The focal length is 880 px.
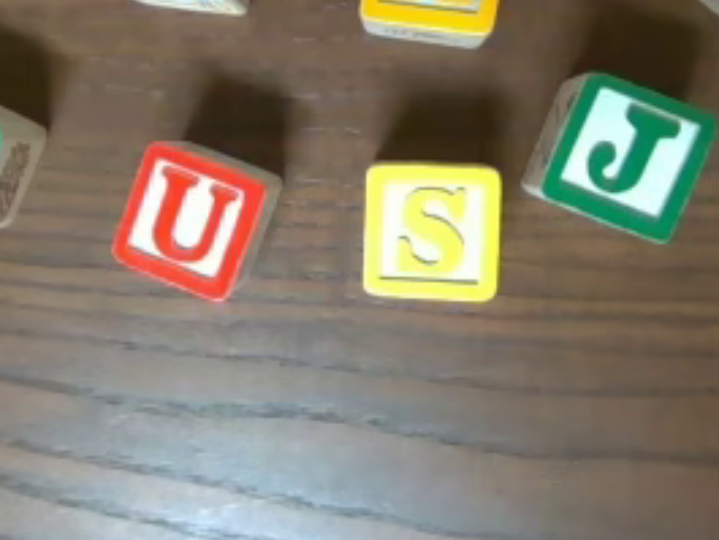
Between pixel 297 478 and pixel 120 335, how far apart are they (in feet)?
0.202

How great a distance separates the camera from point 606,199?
0.649ft

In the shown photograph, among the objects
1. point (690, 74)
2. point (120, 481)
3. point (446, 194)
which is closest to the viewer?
point (446, 194)

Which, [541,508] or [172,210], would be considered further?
[541,508]

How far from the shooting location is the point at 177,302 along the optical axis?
0.237m

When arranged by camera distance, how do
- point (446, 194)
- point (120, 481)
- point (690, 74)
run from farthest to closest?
point (120, 481) > point (690, 74) > point (446, 194)

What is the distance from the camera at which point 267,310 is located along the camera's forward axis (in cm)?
23.6

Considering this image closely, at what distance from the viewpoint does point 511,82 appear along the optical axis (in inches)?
8.85

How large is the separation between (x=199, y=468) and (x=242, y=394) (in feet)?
0.079

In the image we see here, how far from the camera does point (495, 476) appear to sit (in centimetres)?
24.0

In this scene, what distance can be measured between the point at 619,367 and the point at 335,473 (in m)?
0.079

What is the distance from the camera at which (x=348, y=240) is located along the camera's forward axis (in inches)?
9.15

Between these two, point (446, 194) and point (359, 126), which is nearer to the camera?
point (446, 194)

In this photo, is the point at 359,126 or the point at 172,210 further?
the point at 359,126

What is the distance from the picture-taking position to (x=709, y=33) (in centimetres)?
22.1

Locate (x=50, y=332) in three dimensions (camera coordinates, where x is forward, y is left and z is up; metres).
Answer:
(0.240, 0.086, -0.017)

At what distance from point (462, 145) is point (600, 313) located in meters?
0.055

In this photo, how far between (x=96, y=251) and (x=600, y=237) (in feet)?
0.436

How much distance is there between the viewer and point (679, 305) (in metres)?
0.231

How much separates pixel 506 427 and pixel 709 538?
2.27 inches

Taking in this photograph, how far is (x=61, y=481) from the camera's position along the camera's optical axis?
246 mm

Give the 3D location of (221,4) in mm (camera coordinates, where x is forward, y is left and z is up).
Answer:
(206, 34, 64)

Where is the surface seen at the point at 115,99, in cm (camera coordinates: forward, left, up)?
(23.0, 6.6, 4.6)
